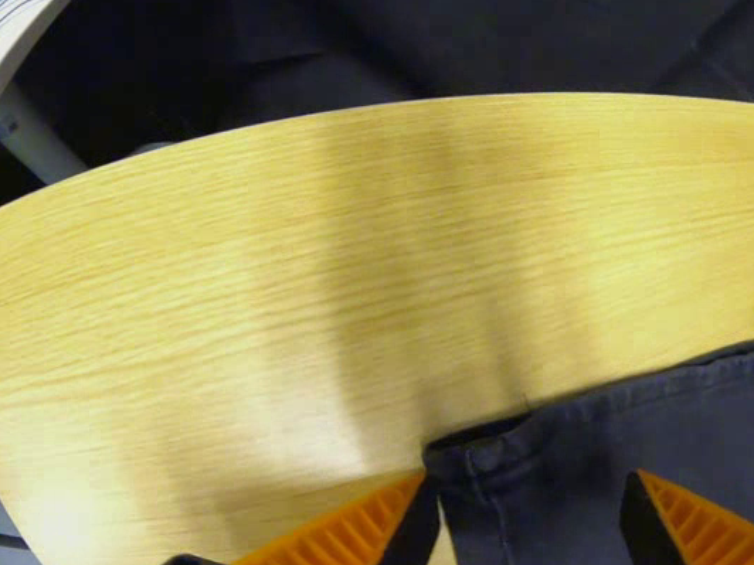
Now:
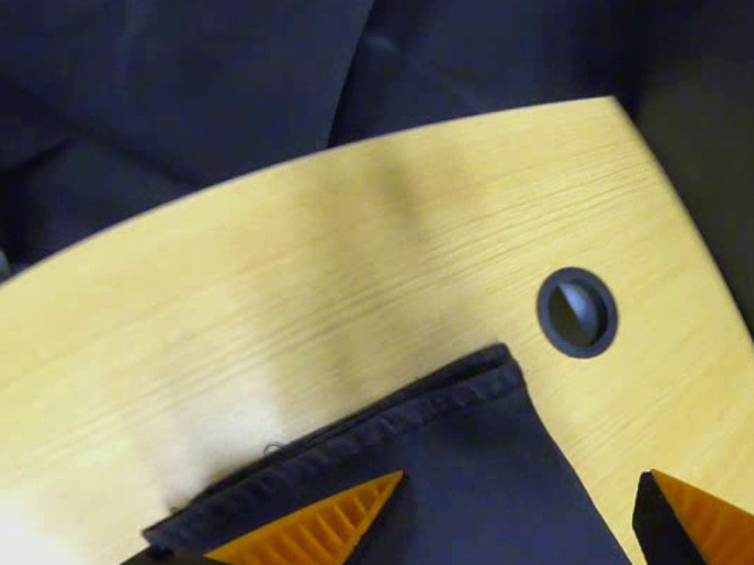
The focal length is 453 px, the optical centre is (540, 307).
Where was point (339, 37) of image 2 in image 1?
[669, 26]
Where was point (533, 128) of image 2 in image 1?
out of view
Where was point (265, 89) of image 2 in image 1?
[583, 50]
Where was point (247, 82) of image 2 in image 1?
[569, 39]
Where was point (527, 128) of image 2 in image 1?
out of view
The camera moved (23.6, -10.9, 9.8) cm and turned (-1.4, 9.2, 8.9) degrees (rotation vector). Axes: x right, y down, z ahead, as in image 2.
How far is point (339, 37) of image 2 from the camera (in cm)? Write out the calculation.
Same point in image 1: (669, 26)
Lens distortion: too large to triangulate
Estimated depth ~ 36.3 cm
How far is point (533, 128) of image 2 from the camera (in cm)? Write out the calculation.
Same point in image 1: out of view, so can't triangulate
Estimated depth ~ 31.0 cm
